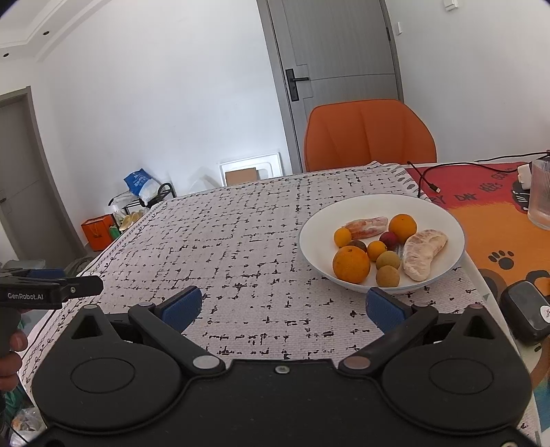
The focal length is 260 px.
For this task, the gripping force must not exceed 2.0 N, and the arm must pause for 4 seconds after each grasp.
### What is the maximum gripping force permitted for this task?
The maximum permitted gripping force is 2.0 N.

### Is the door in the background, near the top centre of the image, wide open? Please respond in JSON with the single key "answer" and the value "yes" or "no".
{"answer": "no"}

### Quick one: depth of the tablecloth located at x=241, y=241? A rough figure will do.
It's about 0.41 m away.

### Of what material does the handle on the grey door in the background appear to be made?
Dark metal

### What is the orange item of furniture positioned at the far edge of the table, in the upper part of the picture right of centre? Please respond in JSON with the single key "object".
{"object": "chair"}

